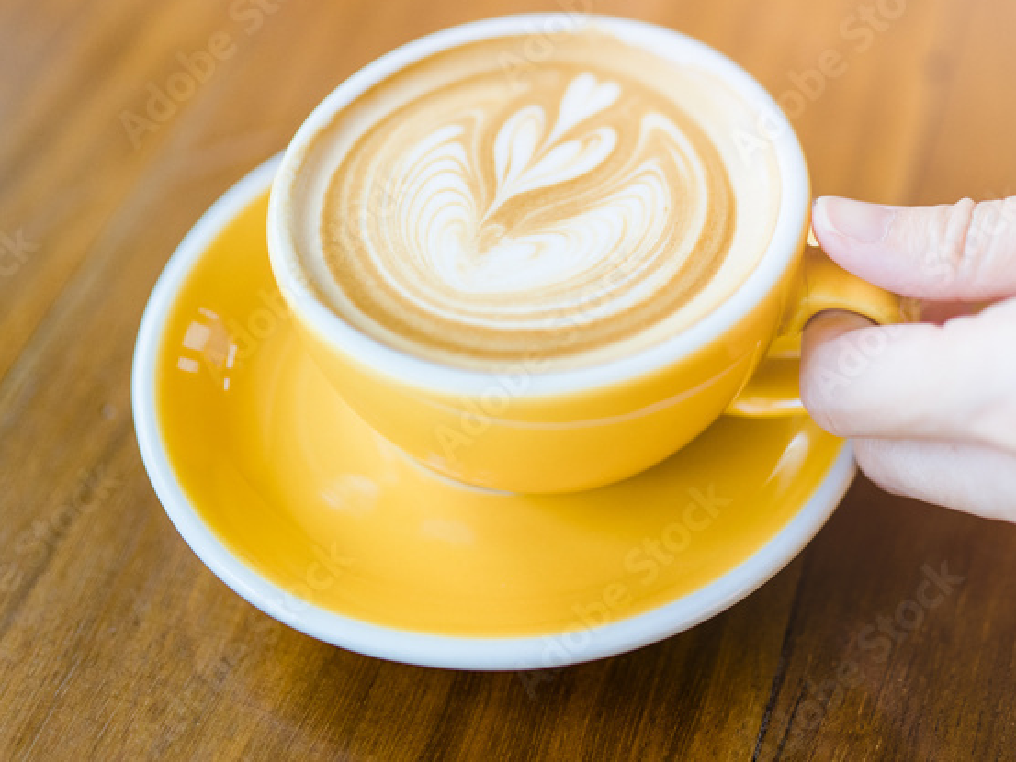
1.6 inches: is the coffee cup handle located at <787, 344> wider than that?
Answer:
No
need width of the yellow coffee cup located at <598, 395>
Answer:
The breadth of the yellow coffee cup located at <598, 395> is about 4.3 inches.
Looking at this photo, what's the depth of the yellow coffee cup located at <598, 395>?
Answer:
The yellow coffee cup located at <598, 395> appears at a camera distance of 10.2 inches.
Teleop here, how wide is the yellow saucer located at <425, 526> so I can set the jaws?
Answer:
The estimated width of the yellow saucer located at <425, 526> is 5.0 inches.
